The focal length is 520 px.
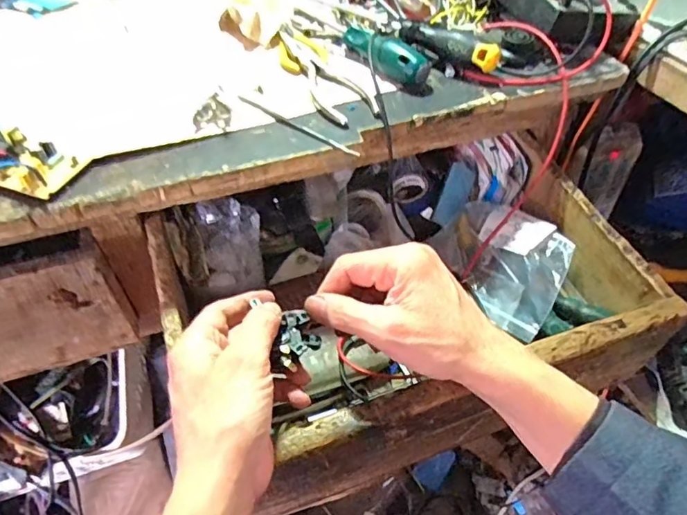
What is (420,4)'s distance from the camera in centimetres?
51.9

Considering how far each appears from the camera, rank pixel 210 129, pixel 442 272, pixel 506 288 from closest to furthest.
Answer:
pixel 442 272 → pixel 210 129 → pixel 506 288

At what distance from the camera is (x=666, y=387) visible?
0.656 metres

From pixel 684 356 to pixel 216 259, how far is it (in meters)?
0.590

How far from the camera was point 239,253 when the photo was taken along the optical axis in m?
0.494

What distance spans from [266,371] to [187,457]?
0.063 m

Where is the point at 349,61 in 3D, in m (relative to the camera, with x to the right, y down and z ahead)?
(0.005, -0.182, 0.481)

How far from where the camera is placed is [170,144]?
407 millimetres

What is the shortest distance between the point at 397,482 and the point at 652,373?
1.738 feet

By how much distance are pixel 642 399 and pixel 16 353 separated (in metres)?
0.720

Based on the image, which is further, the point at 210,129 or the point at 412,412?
the point at 210,129

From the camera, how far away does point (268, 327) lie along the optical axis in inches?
12.79

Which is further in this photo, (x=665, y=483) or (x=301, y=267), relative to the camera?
(x=301, y=267)

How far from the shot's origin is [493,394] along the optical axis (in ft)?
1.071

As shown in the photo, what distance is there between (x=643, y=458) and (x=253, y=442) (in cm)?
22.3

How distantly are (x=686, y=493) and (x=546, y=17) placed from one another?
0.389m

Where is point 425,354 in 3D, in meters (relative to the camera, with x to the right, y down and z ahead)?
(0.051, 0.061, 0.325)

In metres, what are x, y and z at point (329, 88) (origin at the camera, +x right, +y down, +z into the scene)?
(-0.012, -0.146, 0.448)

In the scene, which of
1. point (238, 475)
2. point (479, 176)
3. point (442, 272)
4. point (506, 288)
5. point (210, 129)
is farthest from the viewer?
point (479, 176)

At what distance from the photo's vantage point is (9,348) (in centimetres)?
47.1

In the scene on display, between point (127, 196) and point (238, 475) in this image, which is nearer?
point (238, 475)

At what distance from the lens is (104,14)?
54.6 cm

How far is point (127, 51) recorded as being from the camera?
50.2cm
